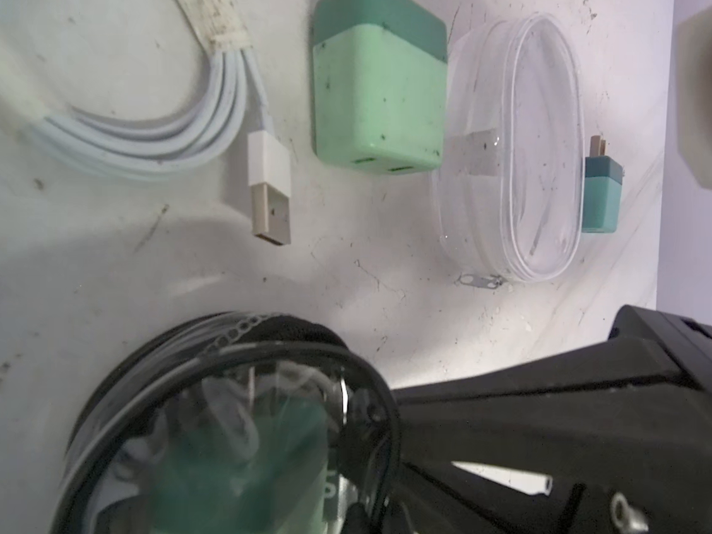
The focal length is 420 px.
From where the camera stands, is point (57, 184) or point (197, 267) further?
point (197, 267)

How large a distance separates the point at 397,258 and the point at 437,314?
0.036m

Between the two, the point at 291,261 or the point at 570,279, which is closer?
the point at 291,261

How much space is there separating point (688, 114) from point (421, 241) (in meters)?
0.107

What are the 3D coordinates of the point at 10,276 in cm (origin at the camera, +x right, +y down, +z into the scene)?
(-6.8, 0.2, 8.9)

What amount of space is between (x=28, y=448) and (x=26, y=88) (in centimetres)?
6.7

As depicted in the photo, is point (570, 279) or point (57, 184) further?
point (570, 279)

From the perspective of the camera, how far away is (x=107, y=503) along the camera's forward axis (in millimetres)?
87

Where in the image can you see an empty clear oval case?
(512, 150)

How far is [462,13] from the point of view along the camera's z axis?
19.8 cm

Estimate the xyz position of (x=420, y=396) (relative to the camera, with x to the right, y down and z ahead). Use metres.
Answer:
(0.016, 0.030, 0.104)

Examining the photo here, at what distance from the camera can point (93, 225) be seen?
99 millimetres

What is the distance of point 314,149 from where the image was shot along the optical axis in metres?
0.141

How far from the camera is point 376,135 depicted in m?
0.123

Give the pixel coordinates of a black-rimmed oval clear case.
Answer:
[100, 412]

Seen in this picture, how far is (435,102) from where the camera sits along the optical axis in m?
0.141

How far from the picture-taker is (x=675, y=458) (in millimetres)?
71

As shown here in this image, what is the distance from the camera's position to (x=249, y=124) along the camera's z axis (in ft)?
0.402

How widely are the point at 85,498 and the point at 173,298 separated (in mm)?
44
